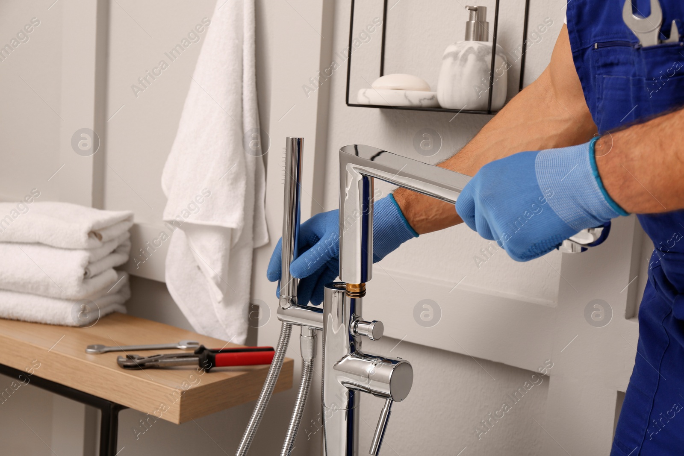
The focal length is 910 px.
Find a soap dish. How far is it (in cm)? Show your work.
Position in the image: (397, 98)
Endpoints: (357, 95), (438, 102)
Size in pixels = sqrt((438 - 357)^2 + (102 - 95)^2) = 81 px
Actual size ≈ 12.0 cm
Distance from the camera = focal length * actual size / size in pixels = 910 * 12.0 / 81 = 134.8 cm
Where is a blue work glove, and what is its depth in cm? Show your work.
Position in the image: (537, 199)
Endpoints: (459, 215), (602, 186)
Size in pixels = sqrt((602 - 459)^2 + (215 - 186)^2) = 146 px
Actual size ≈ 15.4 cm
Distance from the camera = focal length * actual size / size in pixels = 910 * 15.4 / 146 = 96.0 cm
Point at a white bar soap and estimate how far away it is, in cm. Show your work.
Position in the image: (401, 83)
Endpoints: (373, 81), (429, 84)
Size in pixels = sqrt((429 - 373)^2 + (84 - 81)^2) = 56 px
Actual size ≈ 8.2 cm
Distance from the camera = focal length * actual size / size in pixels = 910 * 8.2 / 56 = 133.2 cm
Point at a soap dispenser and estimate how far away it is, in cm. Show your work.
Position in the image: (473, 69)
Endpoints: (467, 109), (481, 6)
Size in pixels = sqrt((481 - 467)^2 + (109 - 6)^2) = 104 px
Actual size ≈ 14.9 cm
Distance from the camera = focal length * actual size / size in pixels = 910 * 14.9 / 104 = 130.4 cm
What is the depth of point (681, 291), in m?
1.080
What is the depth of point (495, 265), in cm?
140.0
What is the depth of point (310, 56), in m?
1.515
